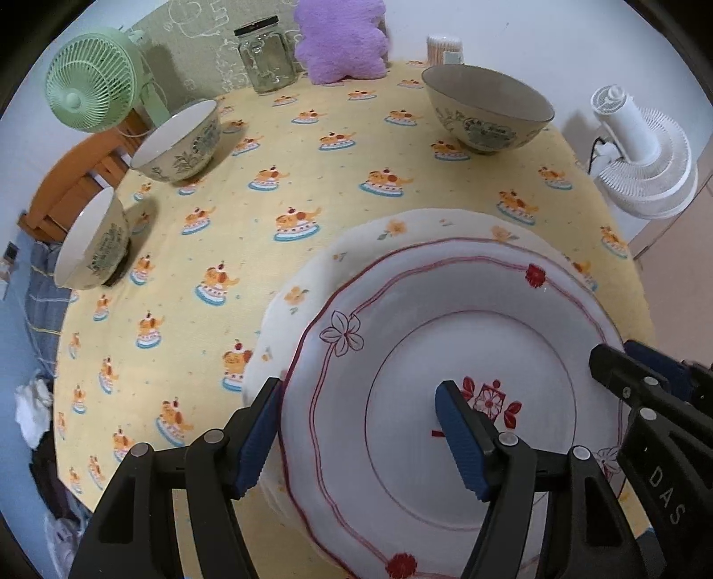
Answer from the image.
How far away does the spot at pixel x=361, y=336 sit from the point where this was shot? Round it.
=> From where the picture was taken, the spot at pixel x=361, y=336 is about 12 cm away.
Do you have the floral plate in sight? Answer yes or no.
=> Yes
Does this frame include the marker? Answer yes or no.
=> No
